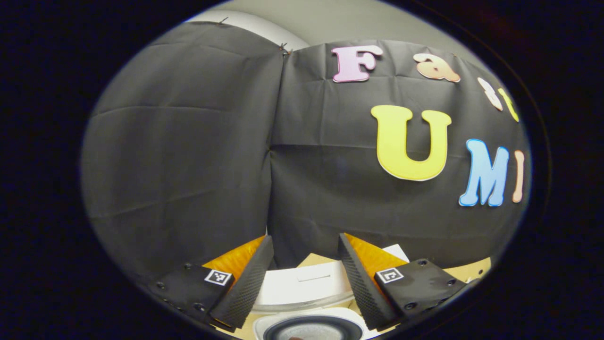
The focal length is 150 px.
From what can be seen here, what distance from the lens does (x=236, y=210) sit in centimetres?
68.5

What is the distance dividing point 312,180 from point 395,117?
497 mm

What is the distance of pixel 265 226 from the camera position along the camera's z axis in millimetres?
856

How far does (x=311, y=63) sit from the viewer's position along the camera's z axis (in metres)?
0.71

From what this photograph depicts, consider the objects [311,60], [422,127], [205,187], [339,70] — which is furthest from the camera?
[311,60]

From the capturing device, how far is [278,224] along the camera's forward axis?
83.2cm

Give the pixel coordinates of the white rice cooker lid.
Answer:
(302, 285)

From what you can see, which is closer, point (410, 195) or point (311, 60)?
point (410, 195)

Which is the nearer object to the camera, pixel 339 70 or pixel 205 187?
pixel 205 187

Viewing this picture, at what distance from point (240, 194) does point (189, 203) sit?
27.1 cm

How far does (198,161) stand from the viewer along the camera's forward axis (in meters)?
0.51

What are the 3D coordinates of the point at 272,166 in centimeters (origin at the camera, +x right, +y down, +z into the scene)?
(-17.1, -2.9, 83.8)

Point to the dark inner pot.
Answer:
(311, 329)

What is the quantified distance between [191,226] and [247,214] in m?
0.32

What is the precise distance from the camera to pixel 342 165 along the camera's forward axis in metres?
0.63

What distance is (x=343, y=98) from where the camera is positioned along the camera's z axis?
618mm

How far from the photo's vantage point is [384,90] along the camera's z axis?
0.51 meters

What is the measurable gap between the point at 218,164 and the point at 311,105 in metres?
0.56

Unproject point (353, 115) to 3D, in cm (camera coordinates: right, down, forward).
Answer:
(22.0, -27.7, 59.6)
